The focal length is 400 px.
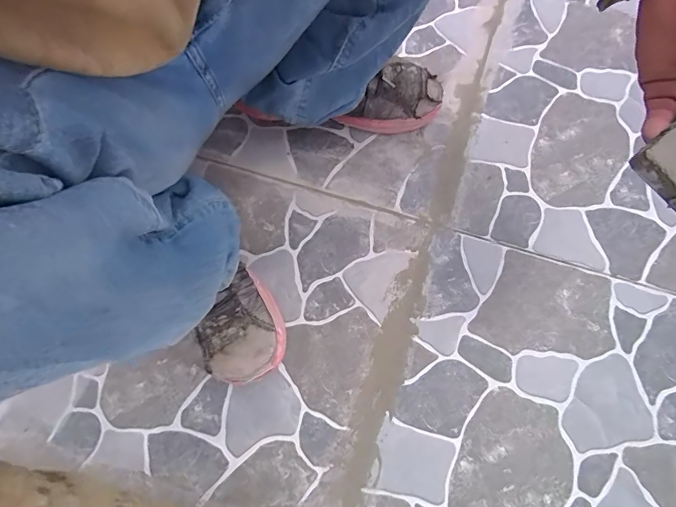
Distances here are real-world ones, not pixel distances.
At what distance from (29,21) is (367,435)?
416 mm

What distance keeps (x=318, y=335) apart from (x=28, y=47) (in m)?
0.36

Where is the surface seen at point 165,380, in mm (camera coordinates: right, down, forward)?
(-192, 144, 479)

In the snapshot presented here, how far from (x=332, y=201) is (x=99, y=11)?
340mm

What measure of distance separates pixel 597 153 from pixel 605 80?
0.11 meters

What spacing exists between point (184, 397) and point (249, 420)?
0.08 metres

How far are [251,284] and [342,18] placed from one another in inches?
11.12

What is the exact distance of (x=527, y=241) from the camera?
473mm

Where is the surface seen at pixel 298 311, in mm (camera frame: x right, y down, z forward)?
(-45, 69, 483)

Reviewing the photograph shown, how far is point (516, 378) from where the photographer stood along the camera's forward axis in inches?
16.89

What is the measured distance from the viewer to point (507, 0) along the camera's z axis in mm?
583

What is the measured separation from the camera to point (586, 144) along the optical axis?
1.638 feet

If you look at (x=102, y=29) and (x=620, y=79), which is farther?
(x=620, y=79)

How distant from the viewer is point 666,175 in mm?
206

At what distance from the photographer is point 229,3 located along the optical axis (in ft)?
1.06

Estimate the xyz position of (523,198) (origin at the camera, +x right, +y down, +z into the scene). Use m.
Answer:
(0.235, -0.069, 0.492)

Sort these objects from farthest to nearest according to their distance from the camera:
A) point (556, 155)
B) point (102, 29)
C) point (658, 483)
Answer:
point (556, 155) > point (658, 483) > point (102, 29)

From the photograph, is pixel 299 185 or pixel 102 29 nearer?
pixel 102 29

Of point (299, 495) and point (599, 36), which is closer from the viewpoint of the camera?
point (299, 495)

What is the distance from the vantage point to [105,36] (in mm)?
213

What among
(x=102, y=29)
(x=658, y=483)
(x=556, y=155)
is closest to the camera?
(x=102, y=29)

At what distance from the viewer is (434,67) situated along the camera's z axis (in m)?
0.57

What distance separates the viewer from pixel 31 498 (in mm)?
283
